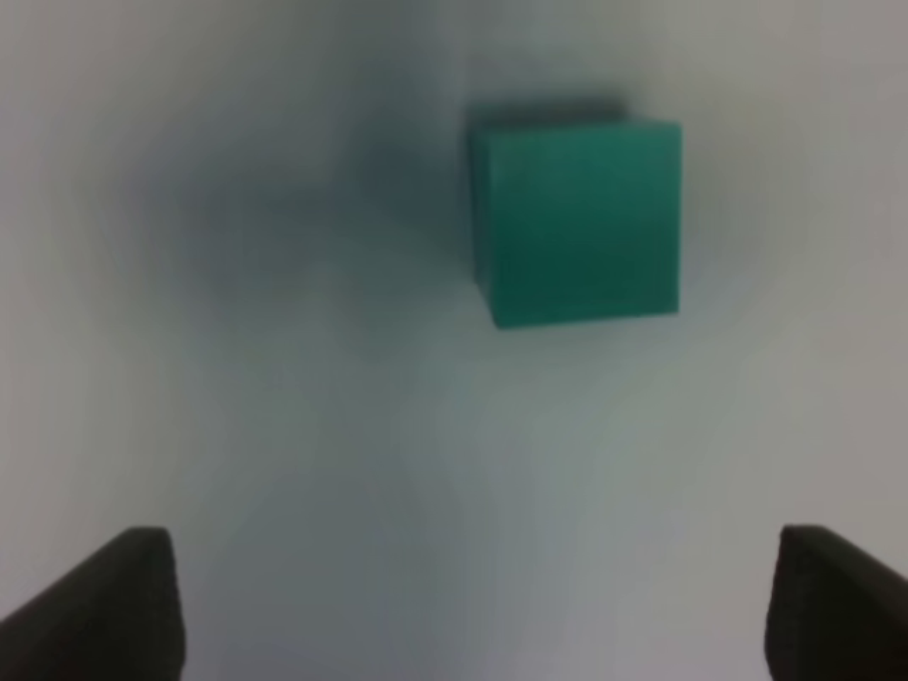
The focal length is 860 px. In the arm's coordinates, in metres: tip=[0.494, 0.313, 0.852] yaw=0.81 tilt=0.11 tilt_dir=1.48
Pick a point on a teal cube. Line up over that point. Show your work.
Teal cube: pixel (575, 197)
Where the gripper would land: (449, 382)
Error right in the picture ≈ 0.024 m
Error up in the picture ≈ 0.042 m
Picture right, in the arm's axes = (cos(yaw), sin(yaw)) = (cos(0.81), sin(0.81)) = (0.689, 0.724)
Picture up, in the arm's axes = (-sin(yaw), cos(yaw)) = (-0.724, 0.689)
Move = error right · picture right + error up · picture up = 0.024 · (0.689, 0.724) + 0.042 · (-0.724, 0.689) = (-0.014, 0.046) m
Target = tip + move = (0.494, 0.313) + (-0.014, 0.046) = (0.480, 0.359) m
Length of the move = √((-0.014)² + 0.046²) = 0.048 m
Lined up to begin with (within 0.02 m)? 0.048 ≥ 0.02, so no
